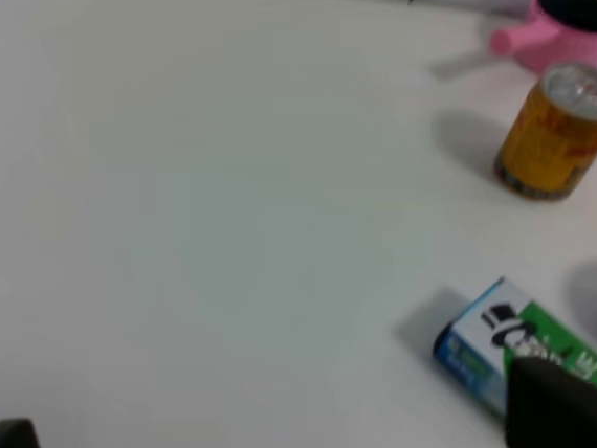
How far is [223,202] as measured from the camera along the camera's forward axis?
482 mm

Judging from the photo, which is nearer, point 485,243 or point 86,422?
point 86,422

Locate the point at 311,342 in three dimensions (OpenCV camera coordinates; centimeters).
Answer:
(0.9, 7.8, 41.3)

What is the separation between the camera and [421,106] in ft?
1.883

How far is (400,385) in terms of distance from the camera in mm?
399

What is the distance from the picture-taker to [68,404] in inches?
14.70

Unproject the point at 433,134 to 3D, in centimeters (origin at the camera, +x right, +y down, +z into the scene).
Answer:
(11.6, -7.7, 55.1)

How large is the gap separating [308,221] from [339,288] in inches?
2.47

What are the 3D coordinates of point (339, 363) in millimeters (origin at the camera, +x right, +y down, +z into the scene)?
(26, 89, 405)

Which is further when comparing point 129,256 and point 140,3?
point 140,3

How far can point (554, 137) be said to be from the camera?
1.502ft

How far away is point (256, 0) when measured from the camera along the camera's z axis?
0.659m

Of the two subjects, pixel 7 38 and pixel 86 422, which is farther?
pixel 7 38

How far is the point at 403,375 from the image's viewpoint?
1.323 ft

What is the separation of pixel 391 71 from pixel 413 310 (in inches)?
10.39

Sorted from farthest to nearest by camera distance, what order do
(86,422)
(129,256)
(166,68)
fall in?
(166,68) → (129,256) → (86,422)

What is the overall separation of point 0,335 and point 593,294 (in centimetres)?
40.0

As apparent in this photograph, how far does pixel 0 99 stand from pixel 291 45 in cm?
26.3

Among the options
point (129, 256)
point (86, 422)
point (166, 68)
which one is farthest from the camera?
point (166, 68)

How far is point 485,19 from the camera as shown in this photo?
67.7cm

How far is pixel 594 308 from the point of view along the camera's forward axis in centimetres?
44.9

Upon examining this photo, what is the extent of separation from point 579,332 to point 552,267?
0.178ft

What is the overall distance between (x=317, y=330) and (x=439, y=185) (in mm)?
170
